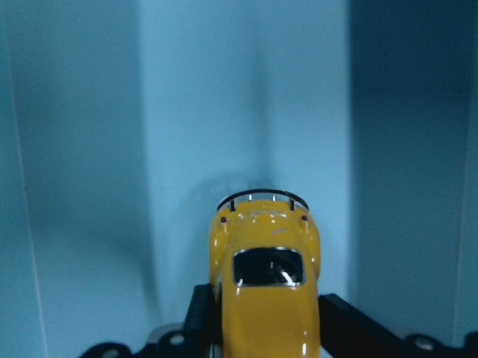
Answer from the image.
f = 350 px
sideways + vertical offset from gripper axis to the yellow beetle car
0.2 cm left, 3.6 cm up

